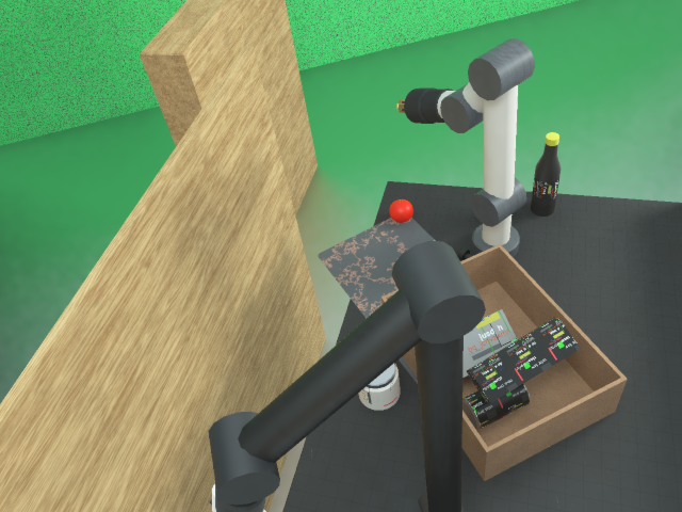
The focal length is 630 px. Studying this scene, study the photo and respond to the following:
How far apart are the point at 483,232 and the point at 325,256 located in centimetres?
40.1

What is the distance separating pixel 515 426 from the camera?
1234 mm

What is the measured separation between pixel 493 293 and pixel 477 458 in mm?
435

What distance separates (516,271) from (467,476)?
44.9cm

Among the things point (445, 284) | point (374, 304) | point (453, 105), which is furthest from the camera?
point (374, 304)

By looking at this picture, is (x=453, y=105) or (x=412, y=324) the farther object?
(x=453, y=105)

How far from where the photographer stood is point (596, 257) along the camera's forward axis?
150.0cm

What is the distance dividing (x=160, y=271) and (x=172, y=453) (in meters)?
0.43

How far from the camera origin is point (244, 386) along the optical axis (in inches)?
69.21

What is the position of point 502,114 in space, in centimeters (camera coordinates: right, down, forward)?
(32.4, -28.3, 125.7)

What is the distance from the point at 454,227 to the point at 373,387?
1.849ft

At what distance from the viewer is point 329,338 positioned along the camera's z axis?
250.1 centimetres

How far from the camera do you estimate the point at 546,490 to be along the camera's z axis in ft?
3.76

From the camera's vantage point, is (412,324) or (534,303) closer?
(412,324)

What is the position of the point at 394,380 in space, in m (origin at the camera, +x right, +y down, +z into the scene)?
(0.107, 0.248, 1.251)

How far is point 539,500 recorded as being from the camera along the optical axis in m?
1.14

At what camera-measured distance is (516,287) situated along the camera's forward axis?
55.18 inches

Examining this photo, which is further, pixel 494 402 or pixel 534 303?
pixel 534 303

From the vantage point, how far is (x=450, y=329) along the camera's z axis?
0.58 metres

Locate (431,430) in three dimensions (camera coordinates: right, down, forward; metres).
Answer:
(0.108, 0.208, 0.750)

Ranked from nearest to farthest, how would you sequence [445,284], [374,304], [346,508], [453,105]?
[445,284], [346,508], [453,105], [374,304]

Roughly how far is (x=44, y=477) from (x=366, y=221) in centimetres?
207.8

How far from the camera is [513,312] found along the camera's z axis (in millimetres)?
1420
